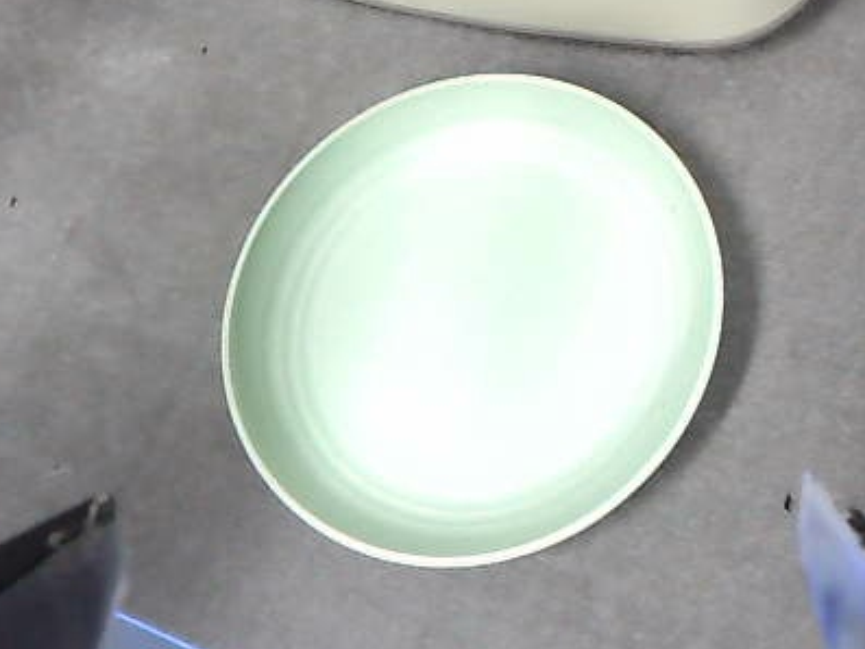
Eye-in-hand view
Grasp planning: width of the plate? Tell me briefly.
My estimate is 0.20 metres.
